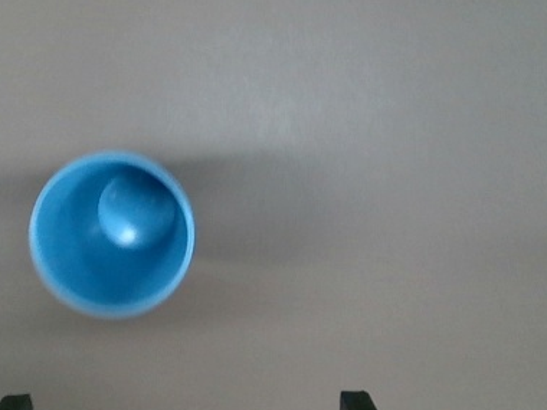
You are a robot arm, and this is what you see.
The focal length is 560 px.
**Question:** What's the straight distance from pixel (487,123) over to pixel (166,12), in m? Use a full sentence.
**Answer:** Measured point to point, pixel (487,123) and pixel (166,12) are 0.238 m apart.

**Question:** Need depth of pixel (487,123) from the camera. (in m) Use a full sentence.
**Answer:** Relative to the camera, pixel (487,123) sits at a depth of 0.409 m.

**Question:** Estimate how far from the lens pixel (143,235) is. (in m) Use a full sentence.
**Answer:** The depth of pixel (143,235) is 0.387 m.

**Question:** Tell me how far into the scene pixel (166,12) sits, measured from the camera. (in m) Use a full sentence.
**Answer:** In camera coordinates, pixel (166,12) has a depth of 0.372 m.

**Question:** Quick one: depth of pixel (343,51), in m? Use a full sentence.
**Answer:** The estimated depth of pixel (343,51) from the camera is 0.390 m.

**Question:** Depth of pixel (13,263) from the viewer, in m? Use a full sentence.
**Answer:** From the viewpoint of this photo, pixel (13,263) is 0.380 m away.

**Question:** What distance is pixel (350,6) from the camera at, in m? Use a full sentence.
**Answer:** From the lens, pixel (350,6) is about 0.387 m away.

